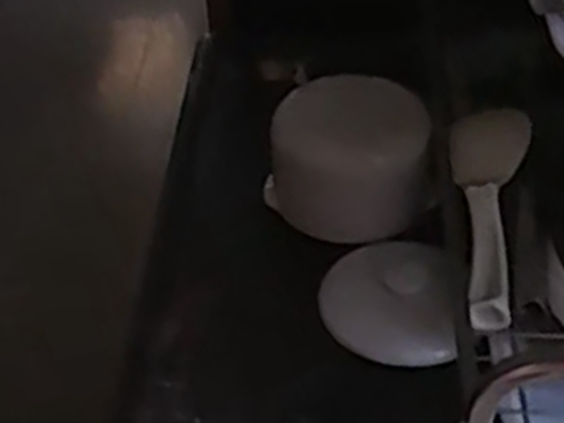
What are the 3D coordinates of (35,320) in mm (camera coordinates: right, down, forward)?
(-539, 241, 2167)

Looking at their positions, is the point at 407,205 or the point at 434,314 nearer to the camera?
the point at 434,314

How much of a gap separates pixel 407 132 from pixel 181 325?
0.703ft

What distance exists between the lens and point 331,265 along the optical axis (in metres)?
0.757

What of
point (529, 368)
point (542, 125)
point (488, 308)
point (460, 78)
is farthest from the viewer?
point (460, 78)

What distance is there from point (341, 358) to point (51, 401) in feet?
4.776

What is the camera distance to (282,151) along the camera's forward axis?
2.499 ft

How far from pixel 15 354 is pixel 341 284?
156.5cm

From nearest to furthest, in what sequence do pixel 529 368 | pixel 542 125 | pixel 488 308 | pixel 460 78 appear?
1. pixel 529 368
2. pixel 488 308
3. pixel 542 125
4. pixel 460 78

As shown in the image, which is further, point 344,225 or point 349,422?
point 344,225

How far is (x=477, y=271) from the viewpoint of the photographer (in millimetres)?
665

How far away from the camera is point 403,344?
68.5 centimetres

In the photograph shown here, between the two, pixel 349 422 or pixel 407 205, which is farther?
pixel 407 205

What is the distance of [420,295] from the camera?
69.3 cm

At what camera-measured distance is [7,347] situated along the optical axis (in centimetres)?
215.9

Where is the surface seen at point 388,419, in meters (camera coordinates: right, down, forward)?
(0.065, 0.127, 0.627)

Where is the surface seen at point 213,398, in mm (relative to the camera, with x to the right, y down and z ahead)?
(-46, 124, 669)

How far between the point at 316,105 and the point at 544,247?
0.200 metres

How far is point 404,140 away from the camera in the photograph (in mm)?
727

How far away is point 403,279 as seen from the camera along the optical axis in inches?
27.71

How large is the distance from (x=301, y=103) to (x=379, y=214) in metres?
0.103

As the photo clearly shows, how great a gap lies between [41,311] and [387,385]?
160.3 cm

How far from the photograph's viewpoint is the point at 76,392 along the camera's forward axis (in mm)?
2061
